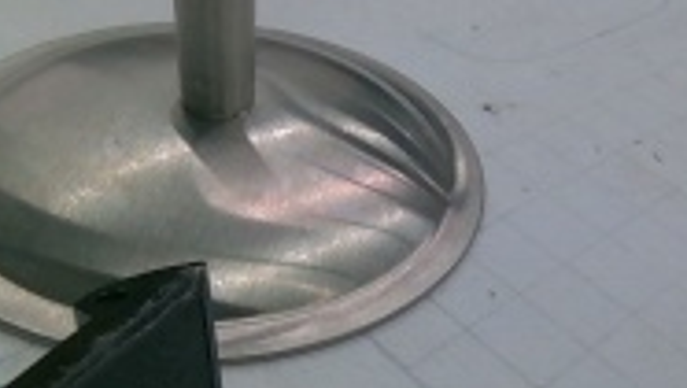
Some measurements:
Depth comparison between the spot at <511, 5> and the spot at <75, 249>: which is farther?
spot at <511, 5>
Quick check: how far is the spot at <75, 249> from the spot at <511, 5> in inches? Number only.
8.3
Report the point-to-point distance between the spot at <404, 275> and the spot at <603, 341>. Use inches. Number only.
2.1
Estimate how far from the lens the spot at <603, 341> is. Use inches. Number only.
7.5
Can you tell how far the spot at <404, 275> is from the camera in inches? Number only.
8.0
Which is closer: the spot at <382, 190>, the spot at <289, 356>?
spot at <289, 356>
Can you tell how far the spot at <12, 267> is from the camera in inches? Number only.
7.7
